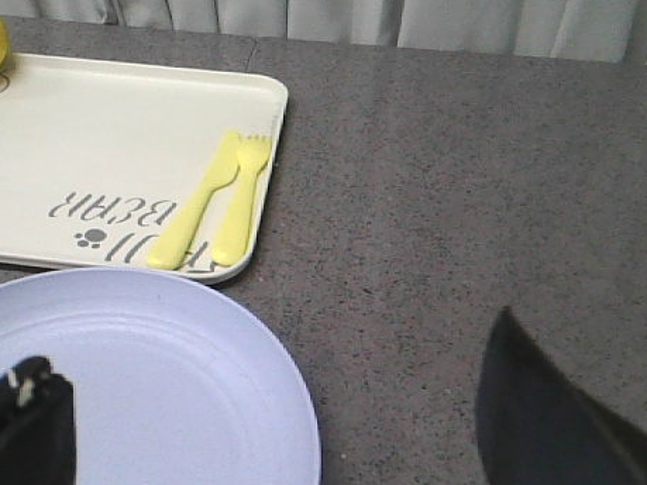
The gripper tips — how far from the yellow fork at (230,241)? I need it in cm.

33.2 cm

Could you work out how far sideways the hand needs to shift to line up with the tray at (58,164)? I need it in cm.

Left 15.4 cm

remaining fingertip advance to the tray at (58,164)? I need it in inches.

15.7 in

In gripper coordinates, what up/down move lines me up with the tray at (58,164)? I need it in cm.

Down 7.9 cm

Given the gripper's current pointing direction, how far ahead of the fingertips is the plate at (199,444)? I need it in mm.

178 mm

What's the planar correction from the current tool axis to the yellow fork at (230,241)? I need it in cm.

Left 2.2 cm, down 10.5 cm

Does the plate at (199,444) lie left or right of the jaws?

Left

